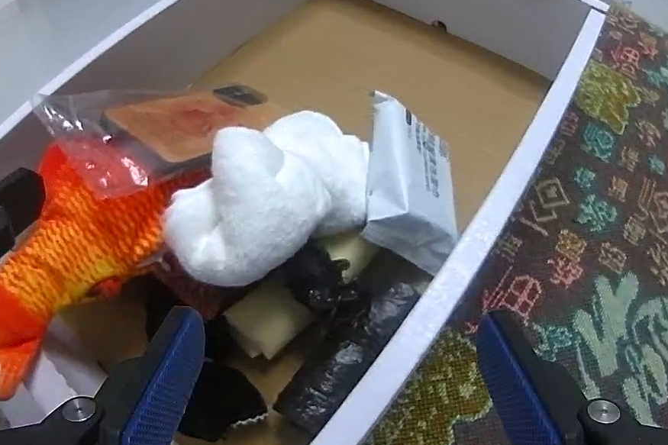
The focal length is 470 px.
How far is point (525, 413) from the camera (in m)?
0.080
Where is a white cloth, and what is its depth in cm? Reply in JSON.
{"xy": [285, 184], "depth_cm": 23.1}
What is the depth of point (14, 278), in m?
0.186
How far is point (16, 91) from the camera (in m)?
1.238
